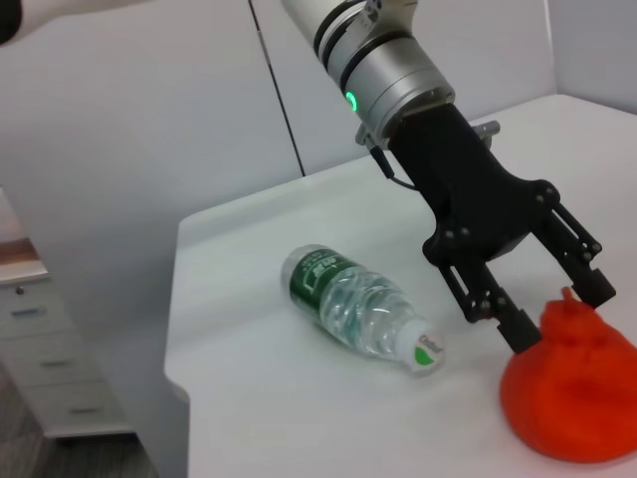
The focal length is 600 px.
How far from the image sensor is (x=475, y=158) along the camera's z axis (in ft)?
1.159

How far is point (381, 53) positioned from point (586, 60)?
0.582 m

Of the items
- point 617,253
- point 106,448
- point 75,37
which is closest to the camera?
point 617,253

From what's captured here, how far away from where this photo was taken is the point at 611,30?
0.765 metres

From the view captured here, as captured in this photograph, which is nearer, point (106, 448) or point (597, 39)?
point (597, 39)

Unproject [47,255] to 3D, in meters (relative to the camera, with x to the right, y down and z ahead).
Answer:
(-0.400, 0.022, 0.875)

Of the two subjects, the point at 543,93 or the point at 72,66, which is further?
the point at 543,93

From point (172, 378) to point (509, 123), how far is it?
59.3cm

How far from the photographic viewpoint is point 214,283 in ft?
2.151

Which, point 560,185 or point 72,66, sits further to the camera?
point 72,66

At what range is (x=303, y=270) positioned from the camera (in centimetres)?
49.7

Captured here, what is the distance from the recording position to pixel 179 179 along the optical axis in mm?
867

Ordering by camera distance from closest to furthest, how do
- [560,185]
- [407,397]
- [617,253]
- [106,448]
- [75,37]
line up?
1. [407,397]
2. [617,253]
3. [560,185]
4. [75,37]
5. [106,448]

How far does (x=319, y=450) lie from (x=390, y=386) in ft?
0.227

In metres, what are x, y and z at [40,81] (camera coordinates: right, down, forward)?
(-0.363, -0.203, 0.775)

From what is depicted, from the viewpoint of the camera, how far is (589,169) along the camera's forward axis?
25.85 inches

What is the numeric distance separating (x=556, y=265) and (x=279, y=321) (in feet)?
0.802

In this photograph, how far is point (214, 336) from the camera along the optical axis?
555 millimetres

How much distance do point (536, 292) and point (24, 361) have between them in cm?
150.5

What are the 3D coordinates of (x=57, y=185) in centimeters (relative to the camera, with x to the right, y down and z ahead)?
(-36.8, -7.5, 83.4)

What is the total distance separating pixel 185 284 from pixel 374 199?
25.0 centimetres

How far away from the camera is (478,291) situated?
1.095ft

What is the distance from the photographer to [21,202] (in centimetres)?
83.5
